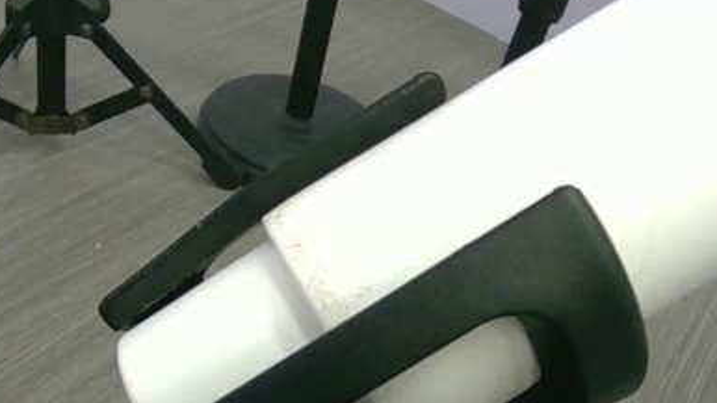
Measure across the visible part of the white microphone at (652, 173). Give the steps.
True span ≈ 2.8 cm
Edges: (567, 31), (713, 275)
Apparent span = √((713 − 567)² + (275 − 31)²) = 284 px
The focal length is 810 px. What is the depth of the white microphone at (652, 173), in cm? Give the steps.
Distance = focal length × true span ÷ apparent span = 810 × 2.8 ÷ 284 = 8.0 cm
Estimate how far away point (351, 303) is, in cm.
7.4
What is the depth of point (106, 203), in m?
0.402
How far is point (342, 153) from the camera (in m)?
0.083
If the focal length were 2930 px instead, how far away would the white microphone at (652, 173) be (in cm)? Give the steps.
Distance = focal length × true span ÷ apparent span = 2930 × 2.8 ÷ 284 = 28.9 cm
